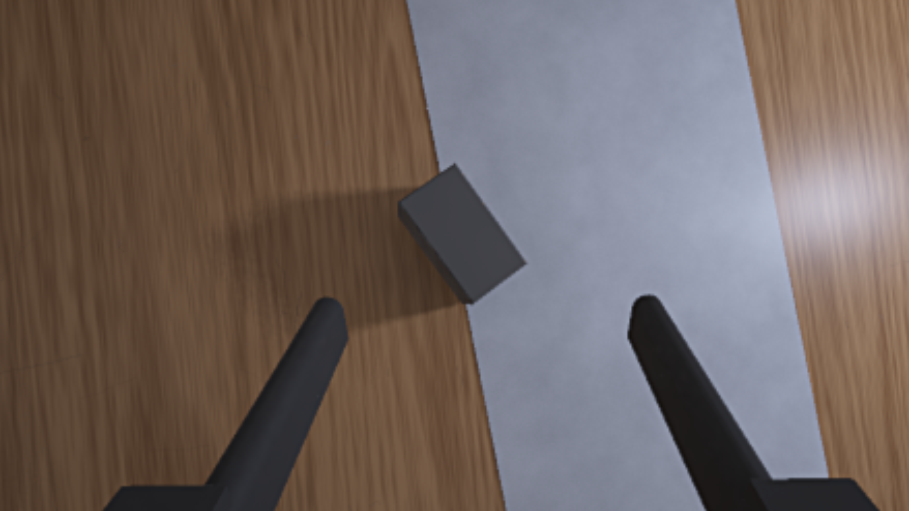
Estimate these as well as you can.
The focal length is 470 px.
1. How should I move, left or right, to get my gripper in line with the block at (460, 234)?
left
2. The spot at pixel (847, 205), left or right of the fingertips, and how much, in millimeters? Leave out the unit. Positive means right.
250
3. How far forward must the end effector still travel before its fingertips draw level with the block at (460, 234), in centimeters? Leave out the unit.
7.7
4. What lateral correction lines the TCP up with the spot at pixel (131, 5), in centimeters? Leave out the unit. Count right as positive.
-18.6
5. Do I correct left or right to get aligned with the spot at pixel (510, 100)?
right
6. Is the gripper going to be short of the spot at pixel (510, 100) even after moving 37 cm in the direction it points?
No
